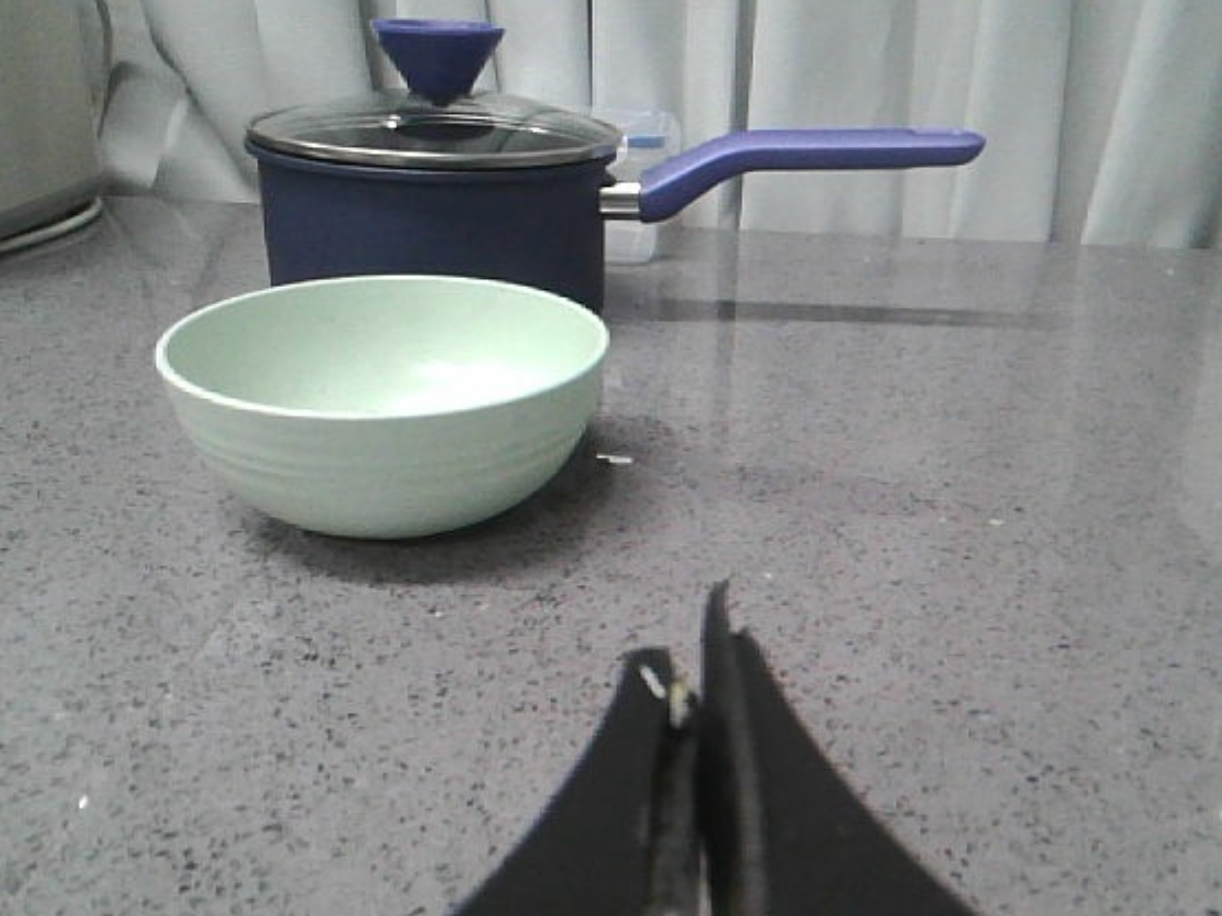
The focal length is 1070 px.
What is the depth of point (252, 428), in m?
0.280
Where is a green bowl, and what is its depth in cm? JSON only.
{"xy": [459, 379], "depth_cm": 39.8}
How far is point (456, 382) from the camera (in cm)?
39.8
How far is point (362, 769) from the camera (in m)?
0.234
